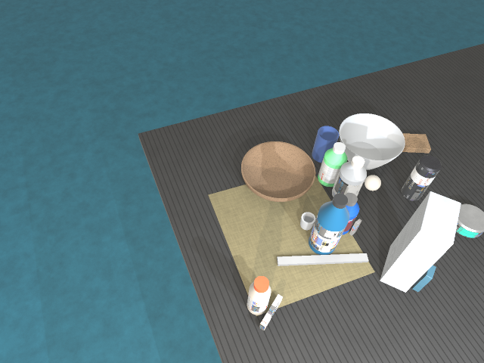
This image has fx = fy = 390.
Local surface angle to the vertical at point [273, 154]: 52 deg
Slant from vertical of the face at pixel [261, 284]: 90 deg
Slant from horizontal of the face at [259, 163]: 31 deg
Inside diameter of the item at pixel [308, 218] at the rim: 2.7 cm
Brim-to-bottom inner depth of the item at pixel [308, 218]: 3.1 cm
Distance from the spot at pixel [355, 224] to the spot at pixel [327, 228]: 12.7 cm
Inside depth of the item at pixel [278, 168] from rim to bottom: 4.9 cm
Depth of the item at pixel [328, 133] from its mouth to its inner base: 8.5 cm
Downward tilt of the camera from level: 53 deg
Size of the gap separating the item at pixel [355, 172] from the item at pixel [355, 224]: 8.0 cm
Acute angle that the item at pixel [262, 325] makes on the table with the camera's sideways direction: 58 deg
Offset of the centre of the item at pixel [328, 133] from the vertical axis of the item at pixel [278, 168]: 16.9 cm
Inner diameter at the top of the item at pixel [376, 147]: 17.6 cm
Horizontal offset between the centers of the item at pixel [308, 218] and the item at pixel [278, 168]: 15.5 cm
